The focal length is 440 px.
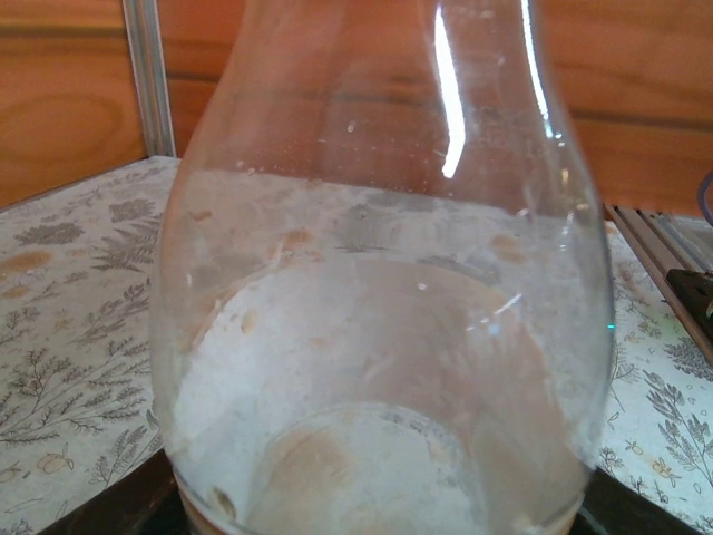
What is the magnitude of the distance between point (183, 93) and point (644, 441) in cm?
75.7

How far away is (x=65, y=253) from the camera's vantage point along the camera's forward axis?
414 millimetres

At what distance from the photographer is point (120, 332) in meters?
0.317

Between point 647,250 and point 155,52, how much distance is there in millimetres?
758

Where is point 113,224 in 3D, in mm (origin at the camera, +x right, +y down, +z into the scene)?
(-269, -46, 476)

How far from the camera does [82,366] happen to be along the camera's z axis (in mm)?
285

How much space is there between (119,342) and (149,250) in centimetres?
14.6

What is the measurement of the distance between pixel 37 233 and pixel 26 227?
0.079 feet

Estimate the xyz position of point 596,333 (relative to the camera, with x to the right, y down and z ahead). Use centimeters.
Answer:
(19.6, 5.5, 35.3)

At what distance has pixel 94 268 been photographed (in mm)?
393

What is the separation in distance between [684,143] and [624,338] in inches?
15.19

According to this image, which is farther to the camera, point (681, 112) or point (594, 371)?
point (681, 112)

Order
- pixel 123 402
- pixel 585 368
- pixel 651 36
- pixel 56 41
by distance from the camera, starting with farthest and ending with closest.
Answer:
pixel 56 41, pixel 651 36, pixel 585 368, pixel 123 402

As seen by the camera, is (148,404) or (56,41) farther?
(56,41)

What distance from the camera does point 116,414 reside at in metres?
0.252

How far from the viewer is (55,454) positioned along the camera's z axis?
0.227 m

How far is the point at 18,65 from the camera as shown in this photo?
1.731 ft

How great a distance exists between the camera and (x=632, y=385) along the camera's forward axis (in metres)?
0.303

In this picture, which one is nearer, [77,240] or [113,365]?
[113,365]

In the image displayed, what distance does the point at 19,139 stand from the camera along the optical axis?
0.546 metres

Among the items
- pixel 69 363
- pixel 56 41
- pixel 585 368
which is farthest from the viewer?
pixel 56 41

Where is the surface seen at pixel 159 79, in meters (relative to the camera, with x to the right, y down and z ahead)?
(-0.323, -0.306, 0.705)

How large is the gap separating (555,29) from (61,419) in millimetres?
648
